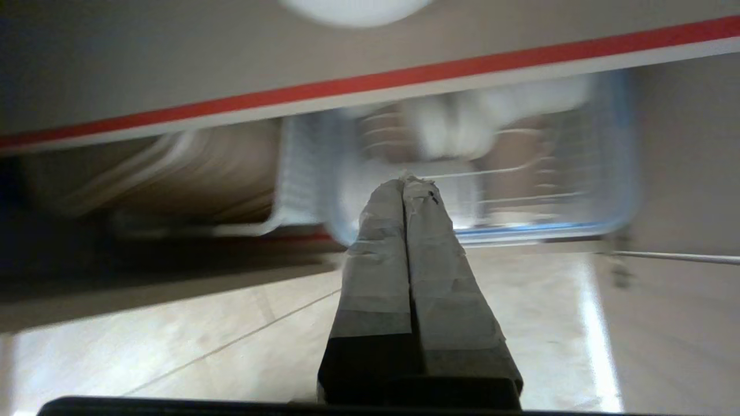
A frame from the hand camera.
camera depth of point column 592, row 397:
23.5in
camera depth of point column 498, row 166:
16.4in
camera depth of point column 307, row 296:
29.3in
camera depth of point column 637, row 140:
14.3in
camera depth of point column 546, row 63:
7.1in
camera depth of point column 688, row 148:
11.6in
